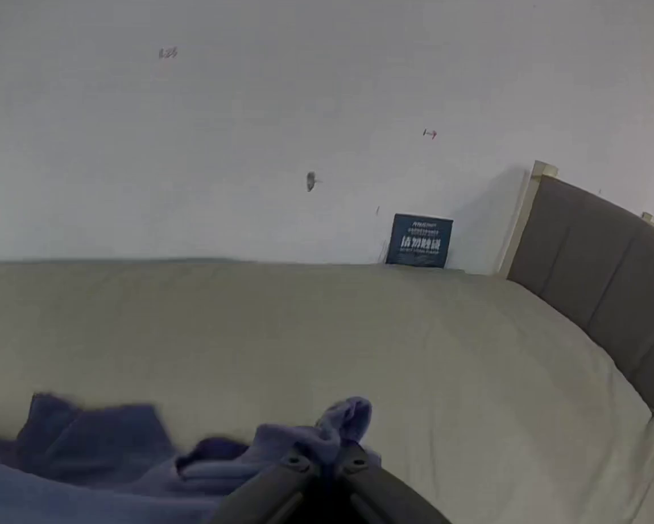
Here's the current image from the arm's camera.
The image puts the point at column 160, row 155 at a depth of 25 in.
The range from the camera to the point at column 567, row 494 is 10 in.
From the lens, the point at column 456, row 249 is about 34 in away.
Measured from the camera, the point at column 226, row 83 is 24 in away.
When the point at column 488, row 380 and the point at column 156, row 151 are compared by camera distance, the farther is the point at column 156, row 151.
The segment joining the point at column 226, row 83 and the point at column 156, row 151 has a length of 8 in.
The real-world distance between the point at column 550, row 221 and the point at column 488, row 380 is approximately 20 in.
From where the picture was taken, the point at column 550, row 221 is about 27 in away.
